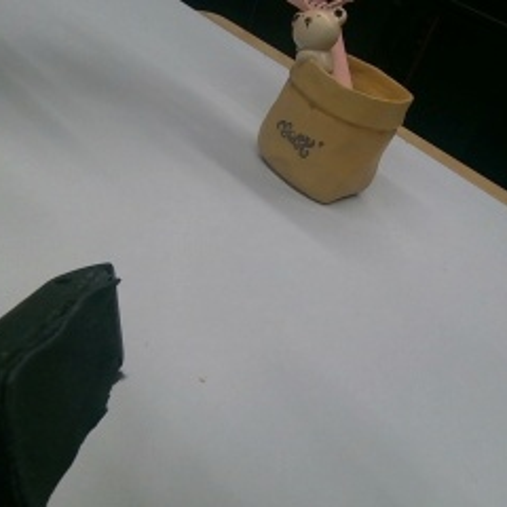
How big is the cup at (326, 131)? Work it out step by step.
True size ≈ 10.0 cm
Opposite edges: (296, 188), (364, 61)
Size in the image = √((364 − 296)² + (188 − 61)²) = 144 px
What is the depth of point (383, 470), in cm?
16.9
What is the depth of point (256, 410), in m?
0.171
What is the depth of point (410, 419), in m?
0.191
